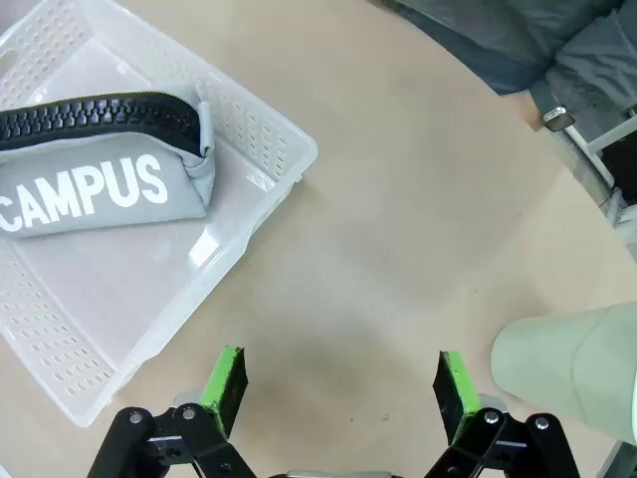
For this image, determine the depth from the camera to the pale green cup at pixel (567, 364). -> roughly 162mm
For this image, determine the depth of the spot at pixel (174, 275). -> roughly 244mm
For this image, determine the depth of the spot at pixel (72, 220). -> roughly 217mm
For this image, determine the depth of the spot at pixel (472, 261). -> roughly 247mm
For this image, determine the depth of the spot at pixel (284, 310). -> roughly 244mm
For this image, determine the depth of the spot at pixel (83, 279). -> roughly 241mm
